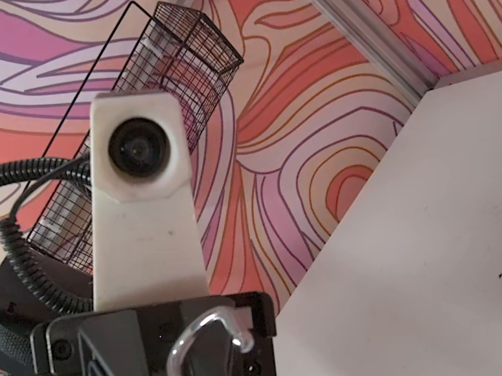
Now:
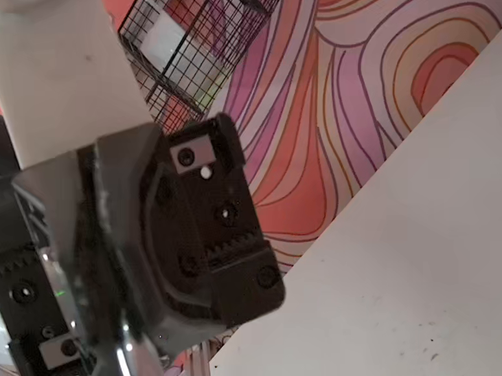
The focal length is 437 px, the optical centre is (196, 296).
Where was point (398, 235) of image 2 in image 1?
[330, 323]
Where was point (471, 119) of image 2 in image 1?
[375, 220]
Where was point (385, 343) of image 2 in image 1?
out of view
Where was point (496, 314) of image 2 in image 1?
out of view
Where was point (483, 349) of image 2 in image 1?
out of view
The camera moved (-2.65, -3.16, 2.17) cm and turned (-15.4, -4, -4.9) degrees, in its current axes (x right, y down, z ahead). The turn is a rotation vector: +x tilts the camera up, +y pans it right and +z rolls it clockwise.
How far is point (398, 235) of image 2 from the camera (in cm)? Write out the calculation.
Match in image 1: (330, 323)
Lens distortion: small
With the camera's turn undone = (330, 323) rotated by (15.4, 4, 4.9) degrees = (369, 217)
Parallax in x = 369 - 398 = -29 px
Pixels from centre = 369 - 196 = 173 px
Depth = (focal length * move right - pixels from centre * move ahead) / parallax = (437 * (-2.65) - 173 * 2.17) / (-29) = (-1158.05 - 375.41) / (-29) = -1533.46 / (-29) = 52.9 cm
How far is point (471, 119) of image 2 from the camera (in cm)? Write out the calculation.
Match in image 1: (375, 220)
Lens distortion: small, but non-square pixels can throw off triangulation
Depth by eye ~ 51.7 cm
